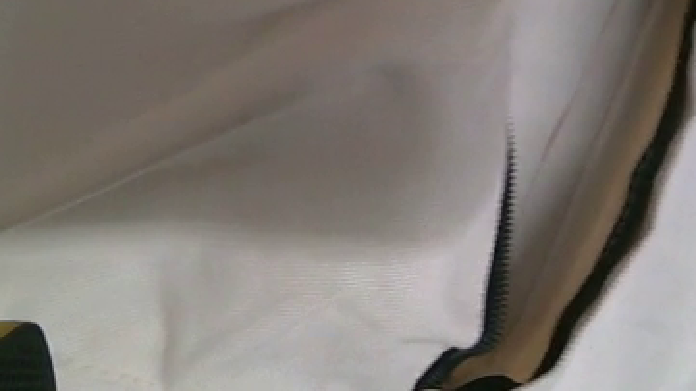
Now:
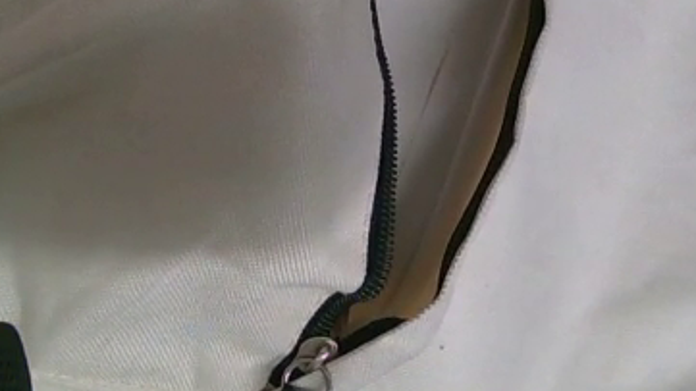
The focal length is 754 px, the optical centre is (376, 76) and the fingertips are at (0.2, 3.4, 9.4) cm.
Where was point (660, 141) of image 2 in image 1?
out of view
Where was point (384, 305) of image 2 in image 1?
[493, 359]
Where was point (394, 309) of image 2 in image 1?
[502, 364]
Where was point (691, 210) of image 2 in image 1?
out of view
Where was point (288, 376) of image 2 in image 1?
out of view
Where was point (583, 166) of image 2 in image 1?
out of view
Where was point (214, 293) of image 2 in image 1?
[340, 341]
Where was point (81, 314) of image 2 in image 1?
[220, 349]
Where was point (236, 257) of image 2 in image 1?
[363, 312]
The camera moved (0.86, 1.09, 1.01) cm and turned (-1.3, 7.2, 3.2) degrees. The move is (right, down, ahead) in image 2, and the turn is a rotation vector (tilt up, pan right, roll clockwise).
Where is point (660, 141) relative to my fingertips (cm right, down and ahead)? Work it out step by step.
Same point in image 1: out of view, so can't triangulate
Estimated depth ≈ 27.6 cm
Right of the camera = (x − centre x) × depth ÷ focal length = (660 − 376) × 27.6 ÷ 754 = 10.4 cm
Down from the camera = (y − centre y) × depth ÷ focal length = (141 − 76) × 27.6 ÷ 754 = 2.4 cm
Offset = (right, down, depth) − fingertips = (10.4, 2.4, 27.6) − (0.2, 3.4, 9.4) = (10.2, -1.0, 18.2) cm
Between the fingers? no
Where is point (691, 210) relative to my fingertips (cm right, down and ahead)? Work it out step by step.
Same point in image 1: out of view, so can't triangulate
Estimated depth ≈ 28.1 cm
Right of the camera = (x − centre x) × depth ÷ focal length = (691 − 376) × 28.1 ÷ 754 = 11.7 cm
Down from the camera = (y − centre y) × depth ÷ focal length = (210 − 76) × 28.1 ÷ 754 = 5.0 cm
Offset = (right, down, depth) − fingertips = (11.7, 5.0, 28.1) − (0.2, 3.4, 9.4) = (11.5, 1.6, 18.7) cm
Between the fingers? no
